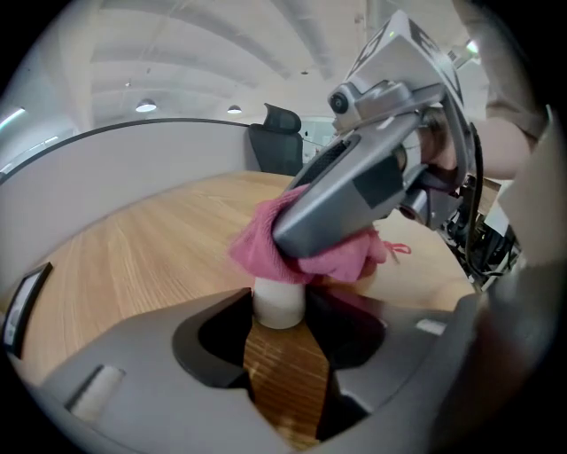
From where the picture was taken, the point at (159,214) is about 239 millimetres away.
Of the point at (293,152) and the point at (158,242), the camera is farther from the point at (293,152).
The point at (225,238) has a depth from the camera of 188 millimetres.
